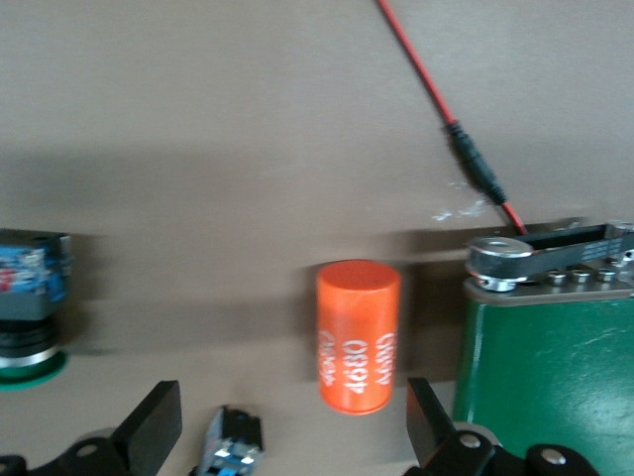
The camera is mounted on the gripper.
What distance along the pointing axis separates the jaws from the orange cylinder located at 358,290?
Options: 72mm | 39mm | 11mm | 20mm
Answer: 39mm
By how much, and which way, is the orange cylinder located at 358,290 off to the side of the gripper?
Options: right by 30mm | left by 30mm
Answer: right by 30mm
